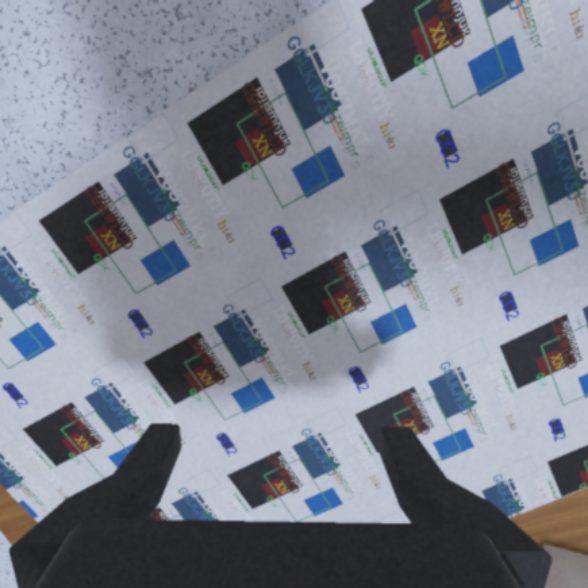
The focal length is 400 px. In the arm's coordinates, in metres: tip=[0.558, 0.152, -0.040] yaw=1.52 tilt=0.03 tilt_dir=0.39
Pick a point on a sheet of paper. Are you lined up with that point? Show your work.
Sheet of paper: at (353, 271)
Spot straight below the gripper: (279, 383)
Offset right in the image: about 0.026 m
Offset up in the image: about 0.044 m
Image right, in the arm's axes = (cos(yaw), sin(yaw)) = (cos(1.52), sin(1.52)) = (0.051, 0.999)
Image up, in the arm's axes = (-sin(yaw), cos(yaw)) = (-0.999, 0.051)
Move = offset right * image right + offset up * image up = 0.026 * (0.051, 0.999) + 0.044 * (-0.999, 0.051) = (-0.043, 0.028) m
Target = tip + move = (0.558, 0.152) + (-0.043, 0.028) = (0.515, 0.180) m
Distance to move = sqrt((-0.043)^2 + 0.028^2) = 0.051 m
Lined up (within 0.02 m)? 0.051 >= 0.02, so no
